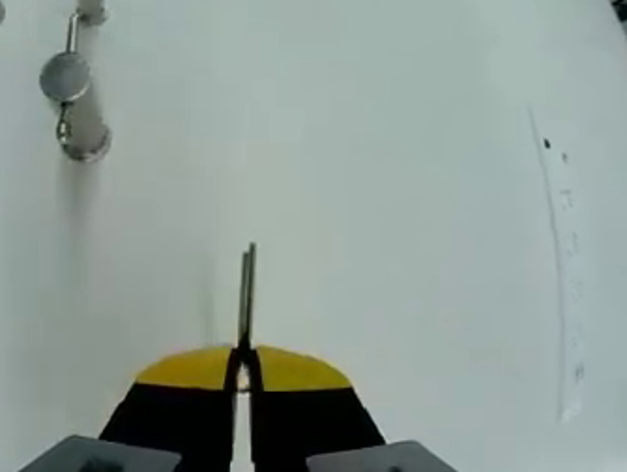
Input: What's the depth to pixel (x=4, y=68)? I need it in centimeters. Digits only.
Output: 14.6
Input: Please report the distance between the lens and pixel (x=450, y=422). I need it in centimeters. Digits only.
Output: 23.6
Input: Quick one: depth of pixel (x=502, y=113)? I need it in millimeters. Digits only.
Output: 295
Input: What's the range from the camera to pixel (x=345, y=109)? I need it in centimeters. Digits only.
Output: 22.7
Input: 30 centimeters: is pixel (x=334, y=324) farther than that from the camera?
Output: no
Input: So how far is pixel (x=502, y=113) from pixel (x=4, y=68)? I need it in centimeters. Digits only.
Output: 35.4
